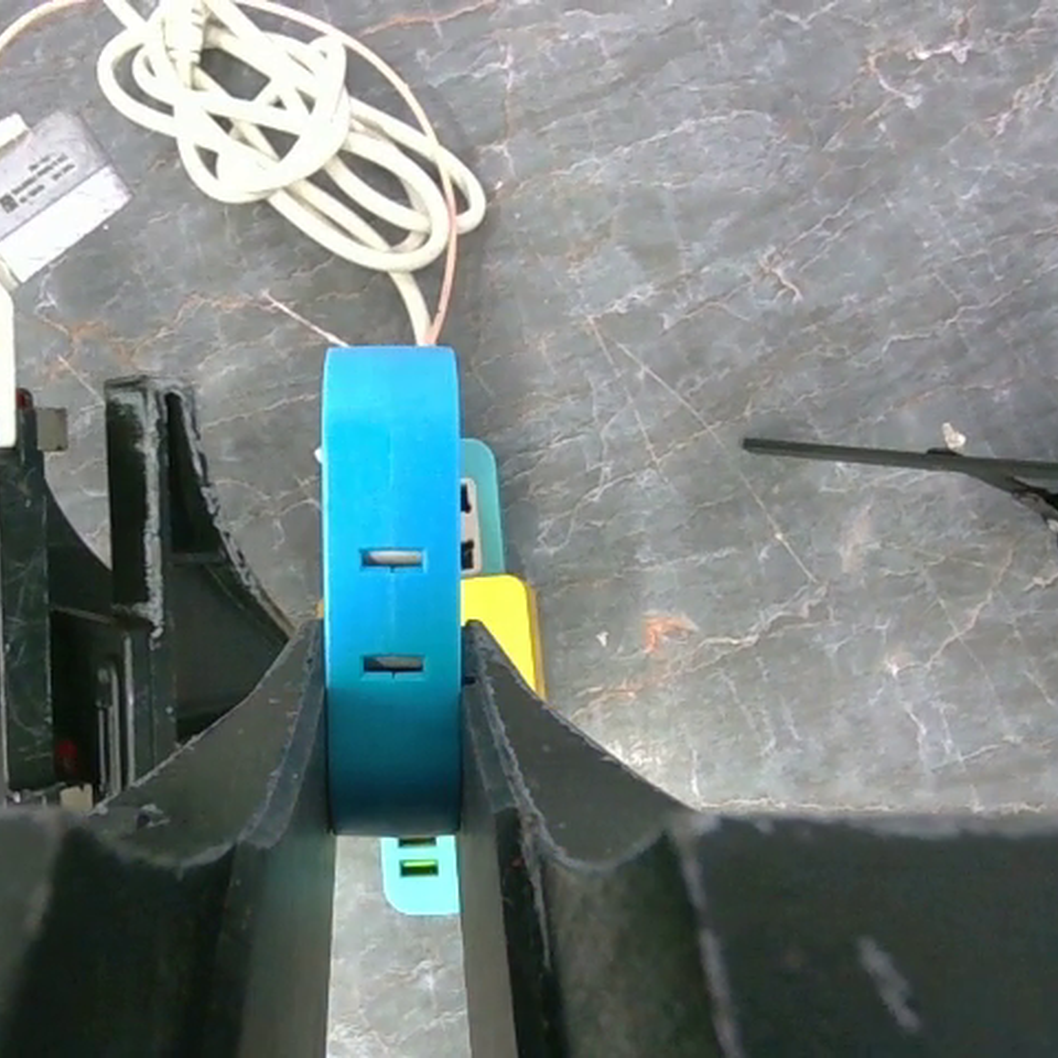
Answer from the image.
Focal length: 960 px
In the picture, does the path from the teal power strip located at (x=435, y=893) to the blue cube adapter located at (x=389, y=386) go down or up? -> up
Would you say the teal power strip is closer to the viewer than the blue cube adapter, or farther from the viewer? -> farther
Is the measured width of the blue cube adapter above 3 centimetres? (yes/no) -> no
